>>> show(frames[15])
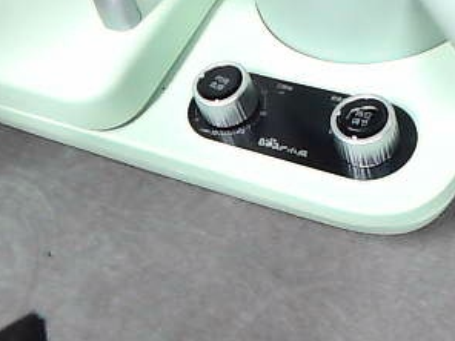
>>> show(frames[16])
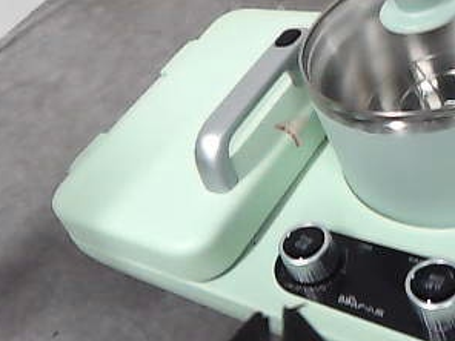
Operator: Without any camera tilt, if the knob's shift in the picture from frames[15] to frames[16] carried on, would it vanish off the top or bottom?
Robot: bottom
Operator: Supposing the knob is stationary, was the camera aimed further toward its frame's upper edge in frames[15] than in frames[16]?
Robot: no
